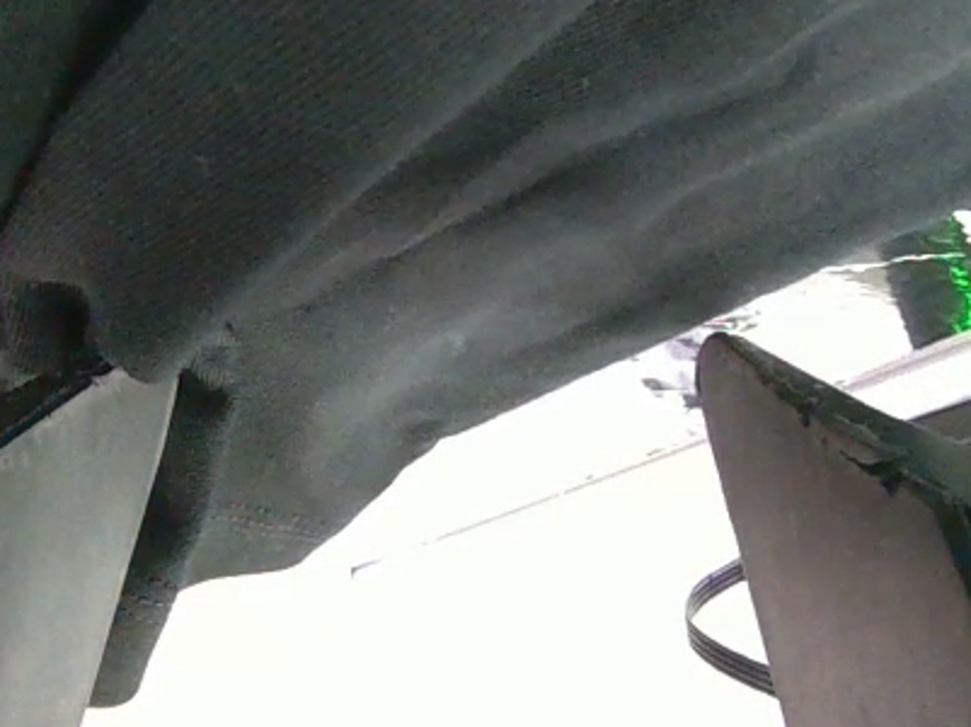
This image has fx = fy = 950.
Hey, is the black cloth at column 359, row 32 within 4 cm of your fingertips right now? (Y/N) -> N
